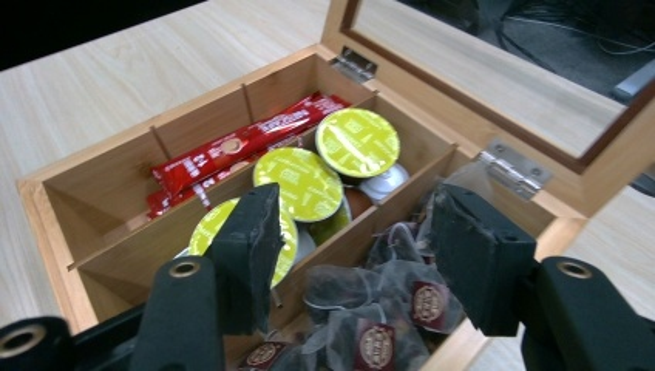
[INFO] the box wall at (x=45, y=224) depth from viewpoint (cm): 18
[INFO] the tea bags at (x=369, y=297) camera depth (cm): 17
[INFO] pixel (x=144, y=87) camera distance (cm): 37
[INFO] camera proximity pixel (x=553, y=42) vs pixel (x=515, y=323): pixel (x=515, y=323)
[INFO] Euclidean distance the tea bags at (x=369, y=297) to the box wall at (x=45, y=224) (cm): 17
